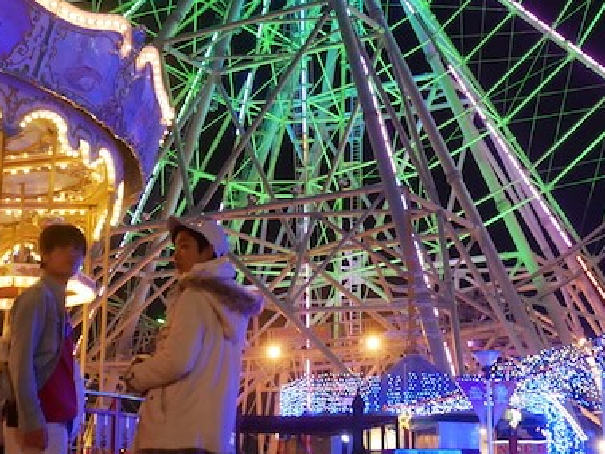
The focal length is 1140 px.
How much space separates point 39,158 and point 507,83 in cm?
1024

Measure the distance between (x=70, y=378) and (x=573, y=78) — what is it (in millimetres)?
15436

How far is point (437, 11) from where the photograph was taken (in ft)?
65.4

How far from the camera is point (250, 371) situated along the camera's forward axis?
29.7 meters

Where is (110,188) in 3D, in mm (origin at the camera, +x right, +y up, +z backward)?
(-1990, 403, -11905)

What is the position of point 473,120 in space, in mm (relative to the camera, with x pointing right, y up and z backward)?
(3200, 1996, -21094)

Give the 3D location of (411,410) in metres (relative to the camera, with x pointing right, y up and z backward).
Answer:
(2.67, -4.44, -27.87)

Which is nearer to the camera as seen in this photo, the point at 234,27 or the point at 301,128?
the point at 234,27

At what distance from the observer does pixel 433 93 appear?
2131cm

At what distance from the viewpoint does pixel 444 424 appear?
28013 millimetres

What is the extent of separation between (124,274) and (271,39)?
5.23 m

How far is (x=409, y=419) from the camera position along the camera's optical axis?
28349mm

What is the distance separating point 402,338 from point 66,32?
1838 centimetres

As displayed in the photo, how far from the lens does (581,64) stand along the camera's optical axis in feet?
60.4

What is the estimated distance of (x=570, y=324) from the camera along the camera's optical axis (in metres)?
24.5

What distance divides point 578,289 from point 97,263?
11283 mm

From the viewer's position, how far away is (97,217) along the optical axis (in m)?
13.0

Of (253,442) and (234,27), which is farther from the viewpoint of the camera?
(253,442)

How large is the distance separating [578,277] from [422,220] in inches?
197

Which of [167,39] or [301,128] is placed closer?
[167,39]

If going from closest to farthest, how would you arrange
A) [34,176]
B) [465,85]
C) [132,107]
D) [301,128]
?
[132,107] < [34,176] < [465,85] < [301,128]

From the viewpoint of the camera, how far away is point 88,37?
940 centimetres

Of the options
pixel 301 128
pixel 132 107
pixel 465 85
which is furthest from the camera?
pixel 301 128
